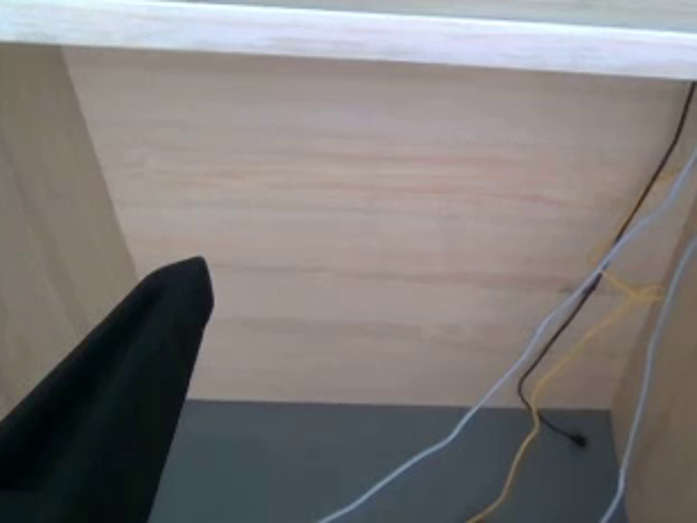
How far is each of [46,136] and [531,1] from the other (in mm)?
690

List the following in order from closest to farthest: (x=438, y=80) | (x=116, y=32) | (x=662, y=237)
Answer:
(x=116, y=32) < (x=438, y=80) < (x=662, y=237)

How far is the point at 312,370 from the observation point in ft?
4.056

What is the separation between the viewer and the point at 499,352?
117.0 cm

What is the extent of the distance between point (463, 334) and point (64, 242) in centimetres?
56.4

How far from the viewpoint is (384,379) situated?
1241 millimetres

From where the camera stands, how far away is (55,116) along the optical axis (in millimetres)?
872

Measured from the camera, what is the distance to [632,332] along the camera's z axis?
43.54 inches

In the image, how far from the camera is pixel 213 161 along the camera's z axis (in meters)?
0.963

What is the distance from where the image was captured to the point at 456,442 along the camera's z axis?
1.226 metres

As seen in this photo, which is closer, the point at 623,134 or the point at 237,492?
the point at 623,134

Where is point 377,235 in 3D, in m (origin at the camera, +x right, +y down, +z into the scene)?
(0.043, -0.033, 1.024)

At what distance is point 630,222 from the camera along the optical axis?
0.957 metres

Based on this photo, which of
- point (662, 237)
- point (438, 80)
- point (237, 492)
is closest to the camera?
point (438, 80)

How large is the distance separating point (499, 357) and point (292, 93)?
53.5 centimetres

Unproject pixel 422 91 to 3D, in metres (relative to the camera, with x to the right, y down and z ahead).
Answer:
(0.087, -0.191, 0.870)

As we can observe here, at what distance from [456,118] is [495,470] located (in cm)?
59.6

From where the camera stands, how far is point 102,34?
0.901 ft

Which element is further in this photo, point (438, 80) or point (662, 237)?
point (662, 237)

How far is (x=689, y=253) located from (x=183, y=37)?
0.831 meters

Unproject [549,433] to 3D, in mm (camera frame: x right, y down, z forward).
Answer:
(336, 289, 1224)

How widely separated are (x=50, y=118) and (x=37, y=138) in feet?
0.119
